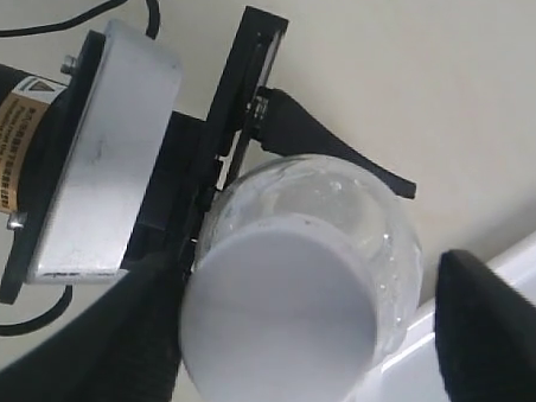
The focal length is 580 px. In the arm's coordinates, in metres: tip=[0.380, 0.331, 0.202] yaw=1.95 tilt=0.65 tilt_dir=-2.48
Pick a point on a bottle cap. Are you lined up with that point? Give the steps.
Bottle cap: at (284, 327)
Where the gripper would land if lowered vertically: (313, 295)
Gap right in the picture ≈ -0.001 m
Gap up in the picture ≈ -0.005 m
Picture right, in the arm's axes = (cos(yaw), sin(yaw)) = (cos(1.95), sin(1.95)) = (-0.370, 0.929)
Picture up, in the arm's axes = (-sin(yaw), cos(yaw)) = (-0.929, -0.370)
Move = gap right × picture right + gap up × picture up = -0.001 × (-0.370, 0.929) + (-0.005) × (-0.929, -0.370) = (0.005, 0.001) m
New position = tip + move = (0.380, 0.331) + (0.005, 0.001) = (0.385, 0.332) m
Length of the move = √(0.005² + 0.001²) = 0.005 m
Lined up (within 0.02 m)? 0.005 < 0.02, so yes
